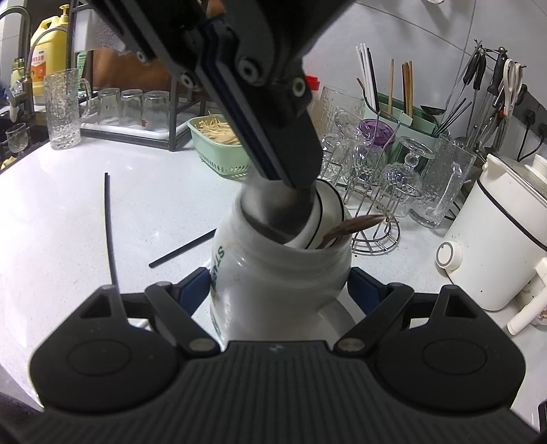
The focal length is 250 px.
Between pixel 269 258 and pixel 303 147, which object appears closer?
pixel 303 147

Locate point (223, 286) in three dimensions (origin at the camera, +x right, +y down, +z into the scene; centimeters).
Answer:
(-2.6, 3.6, 11.5)

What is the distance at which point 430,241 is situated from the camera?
362mm

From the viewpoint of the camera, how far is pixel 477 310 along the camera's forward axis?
2.41 inches

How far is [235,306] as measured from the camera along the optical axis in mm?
112

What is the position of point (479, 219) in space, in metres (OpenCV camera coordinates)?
(0.258, 0.012, 0.248)

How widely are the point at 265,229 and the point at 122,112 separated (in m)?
0.506

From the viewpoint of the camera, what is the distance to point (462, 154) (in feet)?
1.011

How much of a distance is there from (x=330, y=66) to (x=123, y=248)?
481 millimetres

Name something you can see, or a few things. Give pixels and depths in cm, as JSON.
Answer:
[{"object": "counter", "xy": [68, 222], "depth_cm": 23.4}, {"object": "brown spoon", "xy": [355, 227], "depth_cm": 11.0}, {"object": "white mug", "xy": [273, 273], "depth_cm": 10.3}]

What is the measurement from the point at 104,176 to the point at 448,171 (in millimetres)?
522

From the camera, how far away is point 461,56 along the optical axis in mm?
364

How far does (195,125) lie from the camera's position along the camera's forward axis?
0.394m

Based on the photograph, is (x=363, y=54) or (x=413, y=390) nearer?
(x=413, y=390)

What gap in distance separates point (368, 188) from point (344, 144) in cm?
8.3

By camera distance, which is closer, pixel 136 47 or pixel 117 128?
pixel 136 47

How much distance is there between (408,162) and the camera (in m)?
0.322

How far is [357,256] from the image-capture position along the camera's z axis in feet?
0.980
